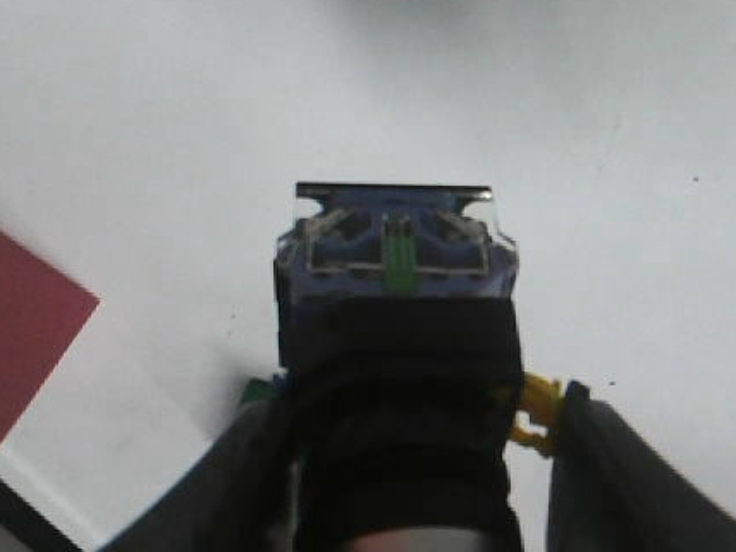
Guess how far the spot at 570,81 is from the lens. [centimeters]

18.9 centimeters.

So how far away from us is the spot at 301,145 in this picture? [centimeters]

21.8 centimeters.

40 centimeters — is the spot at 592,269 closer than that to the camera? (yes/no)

Yes.

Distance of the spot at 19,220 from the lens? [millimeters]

259 millimeters.

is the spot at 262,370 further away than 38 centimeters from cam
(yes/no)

No.

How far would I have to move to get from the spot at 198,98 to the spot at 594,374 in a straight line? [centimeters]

13.5 centimeters.

